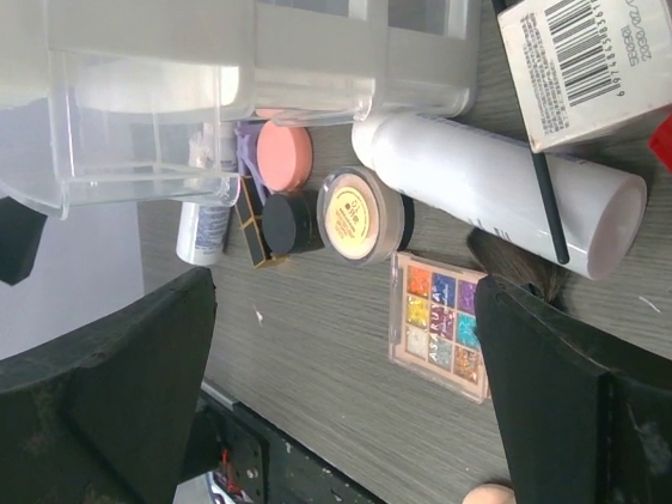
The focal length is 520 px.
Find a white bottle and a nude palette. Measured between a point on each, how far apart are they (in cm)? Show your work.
White bottle: pixel (459, 168), depth ~ 23.3 cm
Nude palette: pixel (432, 335), depth ~ 29.9 cm
Offset in the image plane ~ 9.0 cm
Depth offset = 29.9 - 23.3 = 6.6 cm
Total distance = sqrt(offset in the image plane**2 + depth offset**2) = sqrt(9.0**2 + 6.6**2) = 11.2 cm
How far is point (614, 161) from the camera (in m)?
0.219
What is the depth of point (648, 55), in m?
0.163
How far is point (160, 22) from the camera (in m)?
0.163
